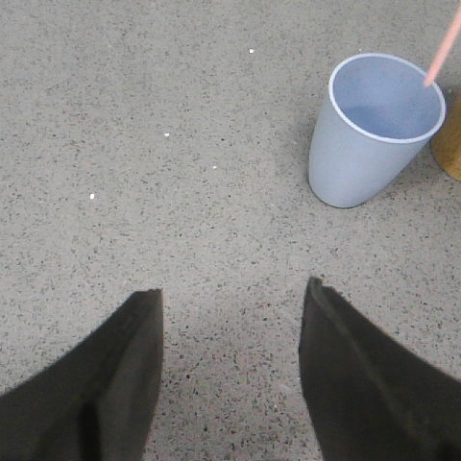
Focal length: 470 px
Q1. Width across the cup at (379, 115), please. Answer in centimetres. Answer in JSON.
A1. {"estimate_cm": 7.2}

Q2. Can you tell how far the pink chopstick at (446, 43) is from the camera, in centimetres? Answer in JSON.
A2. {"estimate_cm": 28.6}

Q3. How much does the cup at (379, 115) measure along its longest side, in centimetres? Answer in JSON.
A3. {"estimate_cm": 11.3}

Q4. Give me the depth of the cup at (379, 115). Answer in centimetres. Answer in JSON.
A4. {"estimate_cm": 36.7}

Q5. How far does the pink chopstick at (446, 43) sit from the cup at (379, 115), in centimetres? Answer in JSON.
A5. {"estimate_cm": 8.6}

